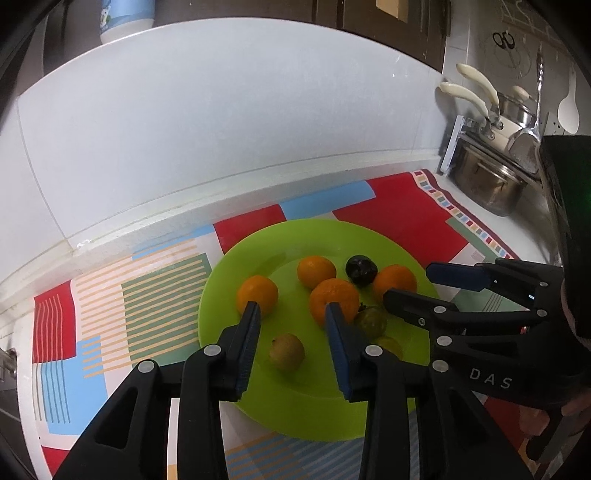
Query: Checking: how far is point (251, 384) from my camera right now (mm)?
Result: 135 millimeters
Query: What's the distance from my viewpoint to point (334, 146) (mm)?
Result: 291 millimeters
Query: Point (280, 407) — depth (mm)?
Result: 125 millimeters
